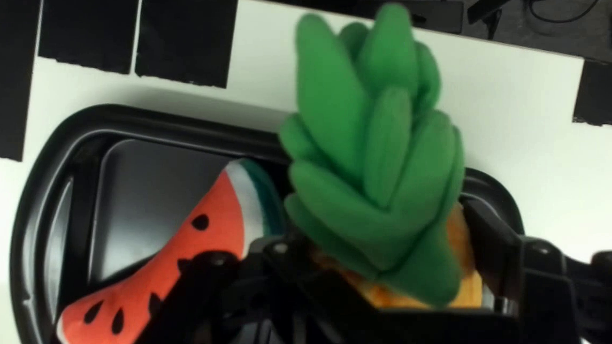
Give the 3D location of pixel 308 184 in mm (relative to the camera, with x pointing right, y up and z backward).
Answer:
(1, -3, -105)

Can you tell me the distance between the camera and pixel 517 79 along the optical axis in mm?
211

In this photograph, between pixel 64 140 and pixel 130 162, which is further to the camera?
pixel 130 162

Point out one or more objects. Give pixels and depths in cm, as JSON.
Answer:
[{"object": "toy pineapple", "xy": [380, 177], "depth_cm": 9.9}]

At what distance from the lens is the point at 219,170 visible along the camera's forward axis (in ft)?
0.705

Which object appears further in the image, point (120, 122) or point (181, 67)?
point (181, 67)

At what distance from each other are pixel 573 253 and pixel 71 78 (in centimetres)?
29.4

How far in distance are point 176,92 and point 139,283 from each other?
0.100 m

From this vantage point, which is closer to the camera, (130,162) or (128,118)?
(128,118)

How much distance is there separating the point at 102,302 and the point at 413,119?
0.171 m

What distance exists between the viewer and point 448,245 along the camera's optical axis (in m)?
0.120

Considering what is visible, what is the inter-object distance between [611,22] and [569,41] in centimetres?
10.7

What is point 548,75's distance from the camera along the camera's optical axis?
21.1 centimetres

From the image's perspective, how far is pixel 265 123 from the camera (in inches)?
8.43

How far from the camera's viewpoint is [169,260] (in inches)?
7.06

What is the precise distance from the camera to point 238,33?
20.9 cm

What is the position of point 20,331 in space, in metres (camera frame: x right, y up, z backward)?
(-0.144, -0.081, -0.198)

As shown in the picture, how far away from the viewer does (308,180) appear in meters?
0.104
